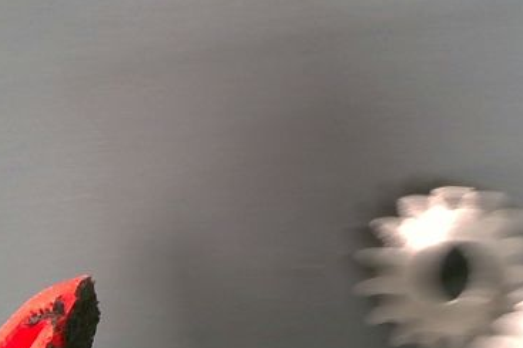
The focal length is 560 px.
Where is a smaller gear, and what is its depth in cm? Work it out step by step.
Location: (454, 267)
Opposite edges: (372, 323), (514, 207)
Apparent span = √((514 − 372)² + (323 − 207)²) = 183 px
Real span ≈ 5.4 cm
Depth = focal length × real span ÷ apparent span = 560 × 5.4 ÷ 183 = 16.5 cm
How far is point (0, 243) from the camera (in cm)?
16.5
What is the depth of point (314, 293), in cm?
16.6
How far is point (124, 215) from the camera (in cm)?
16.4
